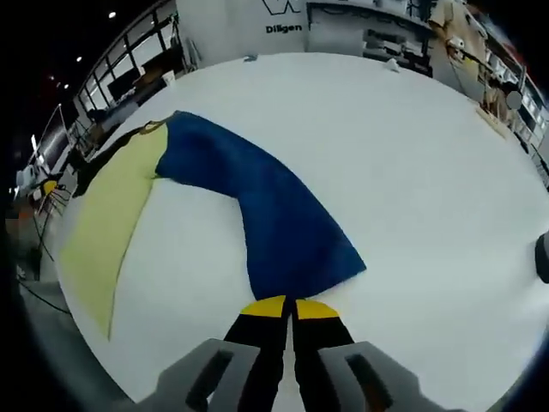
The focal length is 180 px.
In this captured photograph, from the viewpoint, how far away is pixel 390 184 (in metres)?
0.17

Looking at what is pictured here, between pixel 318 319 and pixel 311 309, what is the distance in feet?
0.03

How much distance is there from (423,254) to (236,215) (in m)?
0.18

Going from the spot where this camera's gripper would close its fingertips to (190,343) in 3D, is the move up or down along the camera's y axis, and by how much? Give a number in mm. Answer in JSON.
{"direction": "down", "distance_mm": 51}

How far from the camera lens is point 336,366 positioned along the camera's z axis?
0.04 metres

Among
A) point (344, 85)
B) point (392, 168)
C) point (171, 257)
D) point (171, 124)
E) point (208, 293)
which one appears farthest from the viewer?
point (344, 85)

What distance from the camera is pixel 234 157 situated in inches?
7.50

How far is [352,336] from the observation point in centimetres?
10.2

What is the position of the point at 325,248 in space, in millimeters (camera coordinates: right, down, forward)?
(30, 24, 128)

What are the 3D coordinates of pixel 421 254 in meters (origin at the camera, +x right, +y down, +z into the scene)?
(0.121, 0.035, 0.124)

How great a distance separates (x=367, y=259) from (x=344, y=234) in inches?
1.11

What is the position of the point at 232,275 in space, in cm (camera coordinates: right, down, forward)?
(-4.2, 4.9, 13.7)

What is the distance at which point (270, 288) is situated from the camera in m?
0.12

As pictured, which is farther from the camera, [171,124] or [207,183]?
[171,124]

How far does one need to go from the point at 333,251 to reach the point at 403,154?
0.551 ft

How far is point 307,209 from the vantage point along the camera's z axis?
5.78 inches

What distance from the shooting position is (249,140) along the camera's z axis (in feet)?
0.74

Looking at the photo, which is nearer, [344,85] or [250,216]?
[250,216]

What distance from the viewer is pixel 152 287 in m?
0.13

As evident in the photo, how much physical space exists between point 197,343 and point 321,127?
282 mm

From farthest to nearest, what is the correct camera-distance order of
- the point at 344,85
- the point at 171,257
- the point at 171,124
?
the point at 344,85, the point at 171,124, the point at 171,257

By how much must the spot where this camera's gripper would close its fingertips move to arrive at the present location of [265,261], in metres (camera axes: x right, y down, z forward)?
(-0.025, -0.021, 0.003)

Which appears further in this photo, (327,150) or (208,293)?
(327,150)

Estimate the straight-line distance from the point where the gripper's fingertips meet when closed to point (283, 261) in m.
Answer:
0.03

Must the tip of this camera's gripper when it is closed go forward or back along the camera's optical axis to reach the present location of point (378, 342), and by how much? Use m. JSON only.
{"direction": "back", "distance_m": 0.033}

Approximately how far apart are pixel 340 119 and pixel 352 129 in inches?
1.17

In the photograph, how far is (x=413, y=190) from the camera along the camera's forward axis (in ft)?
0.52
